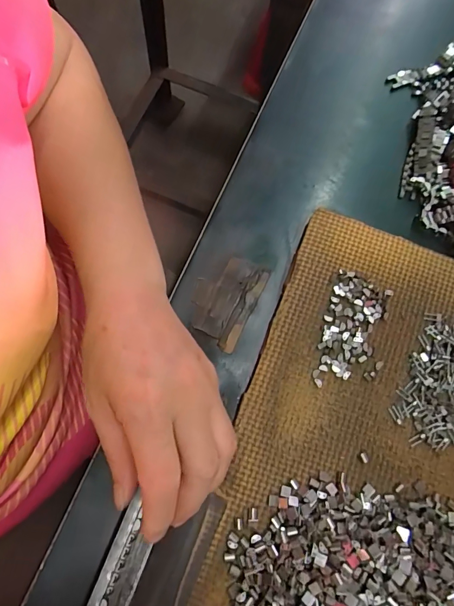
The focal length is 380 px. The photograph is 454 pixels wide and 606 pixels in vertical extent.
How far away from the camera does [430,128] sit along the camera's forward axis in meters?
0.315

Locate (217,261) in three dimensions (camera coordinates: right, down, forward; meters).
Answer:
(-0.007, -0.032, 0.291)

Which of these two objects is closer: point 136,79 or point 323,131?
point 323,131

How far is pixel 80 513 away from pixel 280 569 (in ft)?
0.428

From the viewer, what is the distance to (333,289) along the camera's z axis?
280mm

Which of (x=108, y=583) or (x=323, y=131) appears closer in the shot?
(x=108, y=583)

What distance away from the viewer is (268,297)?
0.288m

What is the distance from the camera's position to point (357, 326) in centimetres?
27.3

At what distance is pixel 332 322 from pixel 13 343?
200 millimetres

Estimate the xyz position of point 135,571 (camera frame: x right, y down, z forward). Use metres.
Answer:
(-0.052, 0.151, 0.214)

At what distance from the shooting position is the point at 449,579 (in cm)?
22.4

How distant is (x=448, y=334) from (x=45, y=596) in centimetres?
31.8

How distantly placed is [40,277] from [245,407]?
0.152 m

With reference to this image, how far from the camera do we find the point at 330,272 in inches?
11.21

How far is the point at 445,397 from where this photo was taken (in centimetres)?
26.6

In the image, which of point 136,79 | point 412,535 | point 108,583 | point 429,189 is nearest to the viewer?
point 108,583

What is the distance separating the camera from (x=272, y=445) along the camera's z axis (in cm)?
25.4

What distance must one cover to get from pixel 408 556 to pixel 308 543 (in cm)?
5.9

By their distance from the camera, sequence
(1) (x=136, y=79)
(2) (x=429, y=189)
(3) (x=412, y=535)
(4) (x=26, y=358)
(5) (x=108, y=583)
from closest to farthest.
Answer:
(4) (x=26, y=358)
(5) (x=108, y=583)
(3) (x=412, y=535)
(2) (x=429, y=189)
(1) (x=136, y=79)

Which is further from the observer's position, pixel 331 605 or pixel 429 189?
pixel 429 189

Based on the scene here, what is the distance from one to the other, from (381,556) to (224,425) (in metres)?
0.123

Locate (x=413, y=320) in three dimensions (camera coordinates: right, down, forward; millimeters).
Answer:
(138, 13, 281)

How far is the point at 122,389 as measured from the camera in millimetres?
198
